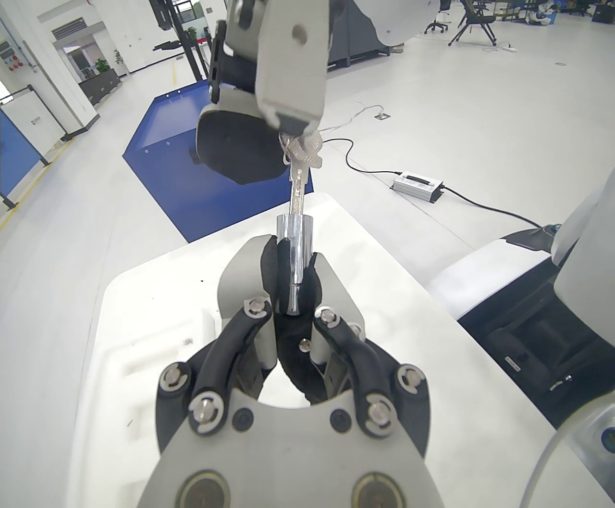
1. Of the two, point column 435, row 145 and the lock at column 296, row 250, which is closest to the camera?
The lock at column 296, row 250 is nearer the lens.
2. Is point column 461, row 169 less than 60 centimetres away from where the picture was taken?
no
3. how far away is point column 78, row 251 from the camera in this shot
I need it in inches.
Maybe 68.7 inches.
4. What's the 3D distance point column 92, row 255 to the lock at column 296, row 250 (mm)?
That's roughly 2184 millimetres.
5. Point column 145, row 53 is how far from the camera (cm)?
I'd estimate 530.0 centimetres.
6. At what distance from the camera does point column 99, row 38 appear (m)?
That's 4.752 metres.
